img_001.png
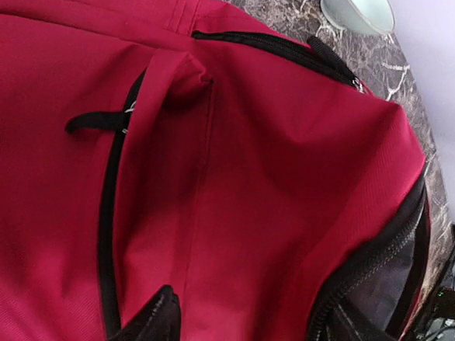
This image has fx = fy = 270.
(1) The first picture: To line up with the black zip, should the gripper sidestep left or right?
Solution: right
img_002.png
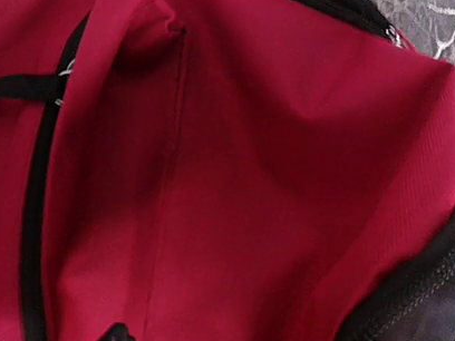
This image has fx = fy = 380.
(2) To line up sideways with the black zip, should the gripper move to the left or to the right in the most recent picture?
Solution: right
